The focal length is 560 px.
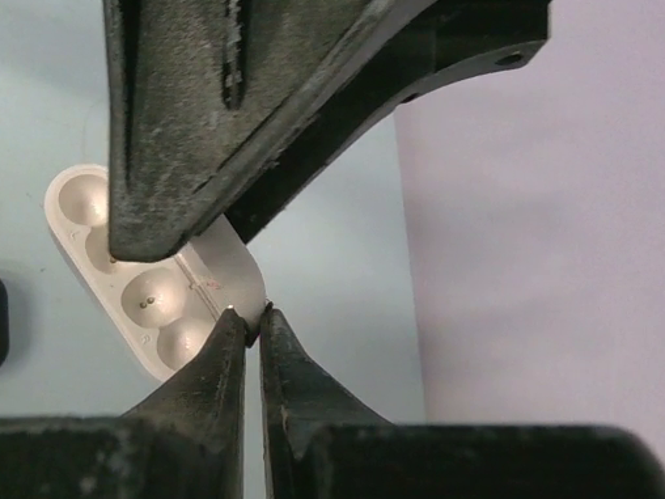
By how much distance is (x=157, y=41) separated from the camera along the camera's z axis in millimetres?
102

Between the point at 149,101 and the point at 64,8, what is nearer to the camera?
the point at 149,101

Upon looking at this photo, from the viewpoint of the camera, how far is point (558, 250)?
1.881ft

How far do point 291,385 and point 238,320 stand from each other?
4.2 cm

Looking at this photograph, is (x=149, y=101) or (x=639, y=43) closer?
(x=149, y=101)

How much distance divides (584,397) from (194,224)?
1.665ft

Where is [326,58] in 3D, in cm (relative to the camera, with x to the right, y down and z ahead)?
(-0.1, -3.4, 10.2)

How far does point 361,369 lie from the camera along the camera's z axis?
56.9cm

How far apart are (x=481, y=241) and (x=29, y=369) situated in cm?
46.7

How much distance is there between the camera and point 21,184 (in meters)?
0.369

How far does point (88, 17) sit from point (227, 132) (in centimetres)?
43.4

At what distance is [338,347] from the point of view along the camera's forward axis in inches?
21.79

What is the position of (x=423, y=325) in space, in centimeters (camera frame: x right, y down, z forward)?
(10.0, 8.6, 65.8)

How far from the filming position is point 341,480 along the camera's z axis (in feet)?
0.113

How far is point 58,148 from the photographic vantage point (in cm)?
39.8

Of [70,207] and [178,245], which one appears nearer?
[178,245]

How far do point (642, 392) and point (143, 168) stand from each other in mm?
506

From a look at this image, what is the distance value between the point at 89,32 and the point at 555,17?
0.479 metres

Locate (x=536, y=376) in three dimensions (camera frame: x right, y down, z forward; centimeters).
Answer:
(18.9, 12.0, 55.9)

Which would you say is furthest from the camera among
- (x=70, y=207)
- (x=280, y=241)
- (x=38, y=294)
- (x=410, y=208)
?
(x=410, y=208)

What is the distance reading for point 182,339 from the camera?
0.474 ft

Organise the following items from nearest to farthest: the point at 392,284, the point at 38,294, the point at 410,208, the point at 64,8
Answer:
the point at 38,294 → the point at 64,8 → the point at 392,284 → the point at 410,208

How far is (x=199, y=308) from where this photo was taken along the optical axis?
144mm
